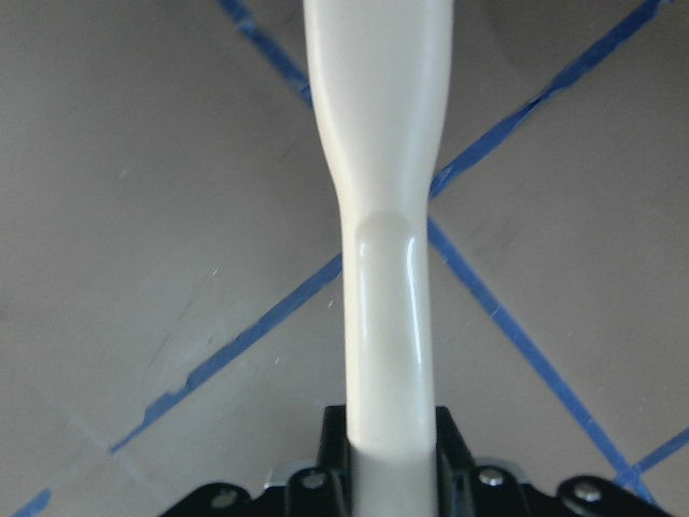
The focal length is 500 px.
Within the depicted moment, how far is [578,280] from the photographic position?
0.966 ft

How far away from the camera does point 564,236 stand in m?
0.288

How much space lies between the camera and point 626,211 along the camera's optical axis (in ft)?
0.933

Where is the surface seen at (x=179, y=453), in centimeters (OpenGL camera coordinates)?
(-11.1, -12.8, -32.5)

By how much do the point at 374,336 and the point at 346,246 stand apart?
0.095 ft

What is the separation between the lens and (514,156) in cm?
27.6

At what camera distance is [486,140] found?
0.274 metres

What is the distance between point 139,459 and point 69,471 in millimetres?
49

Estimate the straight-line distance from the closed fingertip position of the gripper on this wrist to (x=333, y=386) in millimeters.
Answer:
155

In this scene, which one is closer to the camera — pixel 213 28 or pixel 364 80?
pixel 364 80

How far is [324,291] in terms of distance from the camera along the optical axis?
29.7cm

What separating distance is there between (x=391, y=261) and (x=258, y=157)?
0.158m

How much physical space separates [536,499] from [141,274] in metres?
0.248

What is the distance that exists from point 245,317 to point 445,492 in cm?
19.4

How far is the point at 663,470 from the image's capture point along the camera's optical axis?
0.329 meters

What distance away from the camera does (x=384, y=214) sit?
144 mm

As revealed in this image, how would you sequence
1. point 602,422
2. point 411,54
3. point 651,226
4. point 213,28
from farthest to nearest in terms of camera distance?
point 602,422 → point 651,226 → point 213,28 → point 411,54

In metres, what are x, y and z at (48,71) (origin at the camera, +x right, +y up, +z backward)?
(-0.160, 0.099, -0.263)

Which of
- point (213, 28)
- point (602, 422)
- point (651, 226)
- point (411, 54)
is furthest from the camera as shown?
point (602, 422)

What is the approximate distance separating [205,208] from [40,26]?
0.124 m

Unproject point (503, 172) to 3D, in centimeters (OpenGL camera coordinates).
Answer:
(8.6, 4.7, -27.8)

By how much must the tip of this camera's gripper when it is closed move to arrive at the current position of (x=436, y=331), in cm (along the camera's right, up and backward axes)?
(4.1, 1.4, -14.2)

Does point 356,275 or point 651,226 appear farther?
point 651,226

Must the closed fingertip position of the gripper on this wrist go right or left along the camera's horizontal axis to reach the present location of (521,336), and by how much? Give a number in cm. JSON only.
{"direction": "right", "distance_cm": 9.3}

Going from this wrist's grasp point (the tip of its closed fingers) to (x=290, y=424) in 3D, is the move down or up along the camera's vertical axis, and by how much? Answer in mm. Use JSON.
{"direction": "down", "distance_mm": 49}

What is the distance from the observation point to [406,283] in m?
0.142

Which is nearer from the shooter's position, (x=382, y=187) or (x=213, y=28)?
(x=382, y=187)
